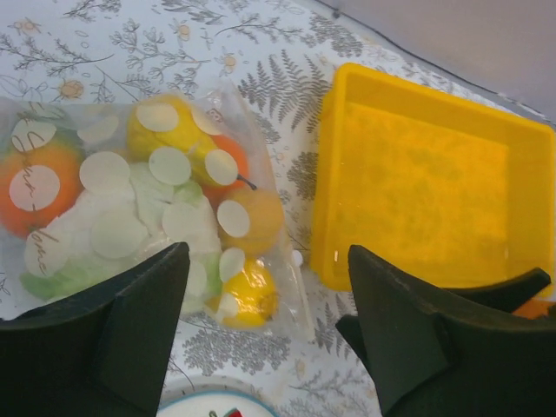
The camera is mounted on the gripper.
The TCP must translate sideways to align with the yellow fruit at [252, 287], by 14mm to the left.
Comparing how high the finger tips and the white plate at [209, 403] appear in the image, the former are higher.
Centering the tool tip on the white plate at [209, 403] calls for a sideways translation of 61mm to the left.
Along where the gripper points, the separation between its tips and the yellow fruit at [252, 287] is 49mm.
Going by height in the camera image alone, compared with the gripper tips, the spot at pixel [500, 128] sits higher.
